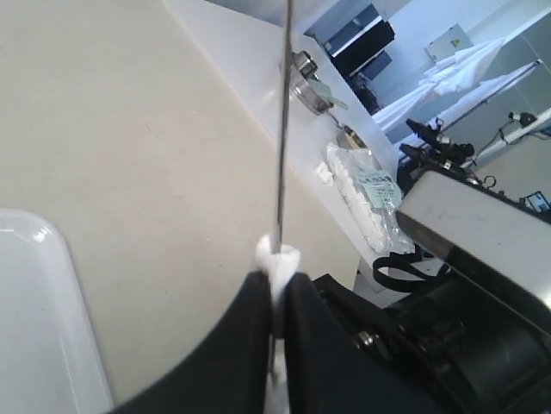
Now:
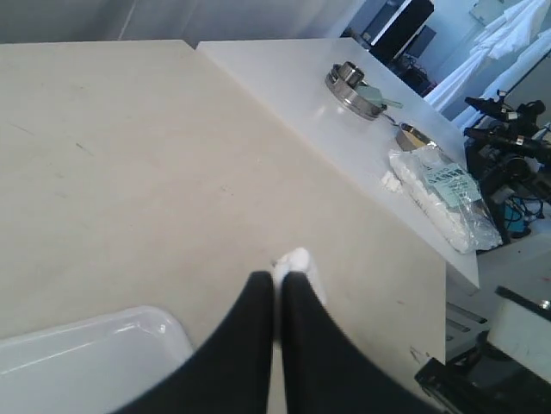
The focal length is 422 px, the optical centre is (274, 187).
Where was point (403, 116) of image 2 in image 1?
[346, 119]
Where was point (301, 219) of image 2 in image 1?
[228, 181]
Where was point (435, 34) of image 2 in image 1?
[390, 62]
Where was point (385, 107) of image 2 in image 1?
[331, 105]
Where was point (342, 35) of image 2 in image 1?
[305, 33]
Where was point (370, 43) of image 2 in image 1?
[331, 54]
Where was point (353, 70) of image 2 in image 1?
[308, 60]
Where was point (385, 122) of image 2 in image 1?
[329, 120]
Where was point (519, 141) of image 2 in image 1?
[447, 165]
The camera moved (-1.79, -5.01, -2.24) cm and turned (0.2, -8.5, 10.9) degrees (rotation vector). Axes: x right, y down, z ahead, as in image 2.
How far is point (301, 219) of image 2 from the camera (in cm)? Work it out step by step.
Same point in image 1: (228, 181)
Lens distortion: small
With the camera's turn undone = (228, 181) rotated by (-0.2, 8.5, -10.9) degrees = (290, 185)
Disparity in y = 185 - 219 = -34 px
Pixels from centre = 185 - 187 = -2 px
Depth = (focal length * move down - pixels from centre * move ahead) / disparity = (422 * (-5.01) - (-2) * (-2.24)) / (-34) = (-2114.22 - 4.48) / (-34) = -2118.7 / (-34) = 62.3 cm
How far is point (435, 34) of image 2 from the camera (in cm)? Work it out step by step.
Same point in image 1: (390, 62)
Lens distortion: small
With the camera's turn undone = (390, 62) rotated by (-0.2, 8.5, -10.9) degrees = (433, 31)
Disparity in y = 31 - 34 = -3 px, too small to triangulate
Depth by eye ~ 519.6 cm
